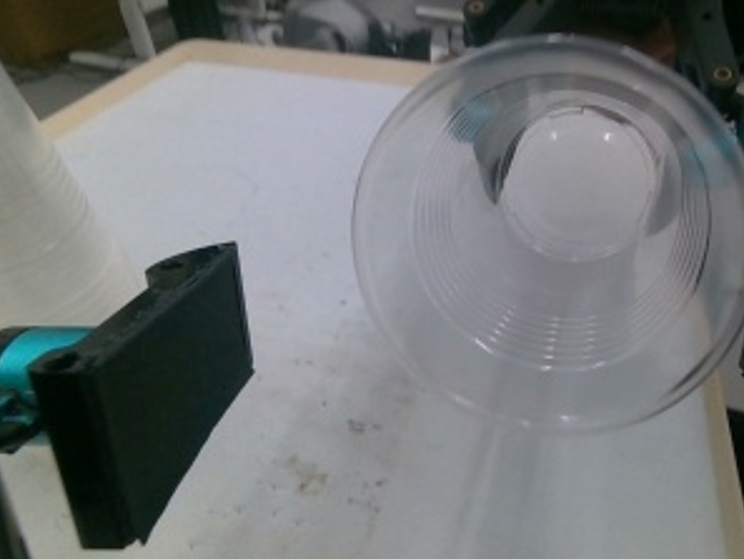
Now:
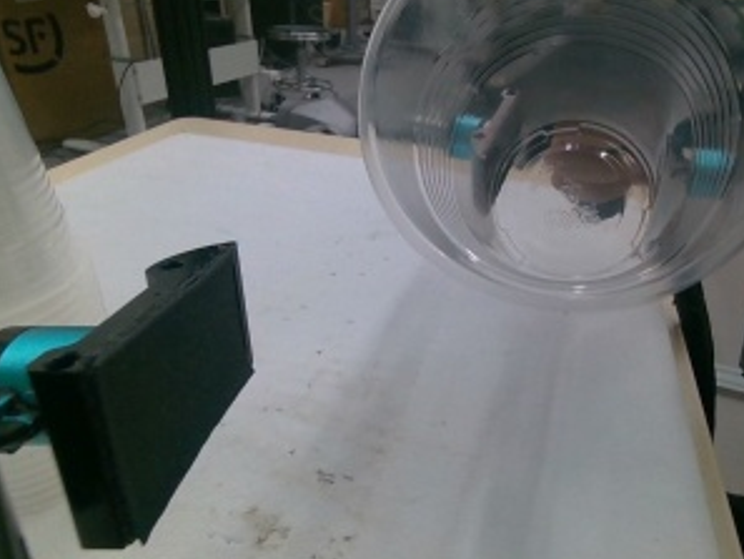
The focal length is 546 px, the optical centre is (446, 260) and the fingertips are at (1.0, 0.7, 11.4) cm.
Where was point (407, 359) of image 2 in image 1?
[426, 310]
